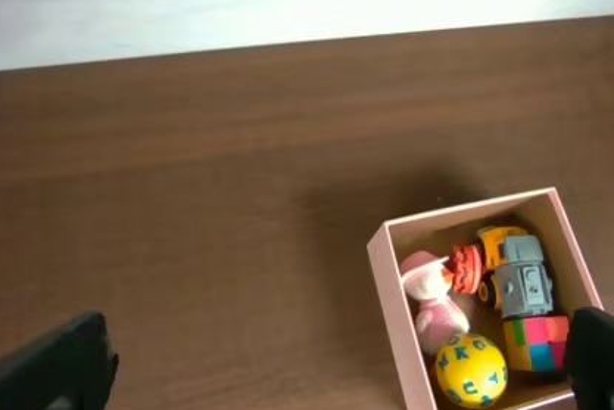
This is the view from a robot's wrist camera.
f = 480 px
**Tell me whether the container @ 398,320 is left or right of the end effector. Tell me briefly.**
Right, no doubt.

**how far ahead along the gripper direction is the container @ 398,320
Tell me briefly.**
About 28.1 cm, forward only.

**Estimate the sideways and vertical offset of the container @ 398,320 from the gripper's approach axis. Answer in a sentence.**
The gripper should go 5.2 cm right and 26.8 cm down.

